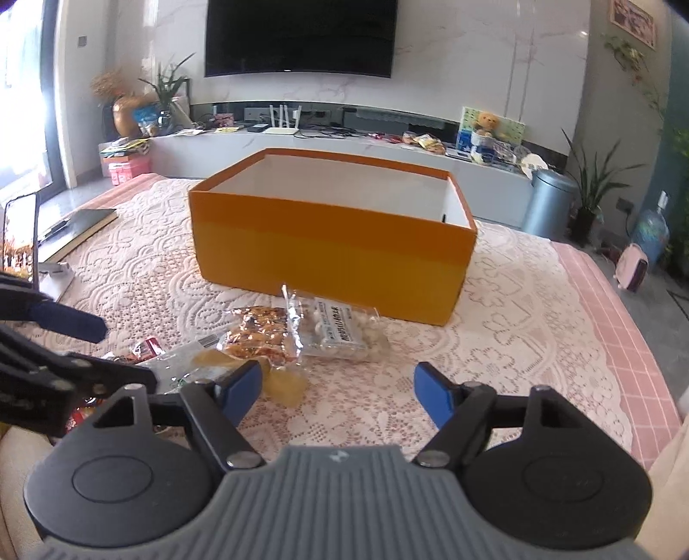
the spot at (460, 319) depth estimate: 354mm
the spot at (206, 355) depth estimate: 241mm
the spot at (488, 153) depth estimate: 1542mm
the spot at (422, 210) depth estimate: 482mm
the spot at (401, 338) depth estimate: 324mm
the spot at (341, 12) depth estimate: 1300mm
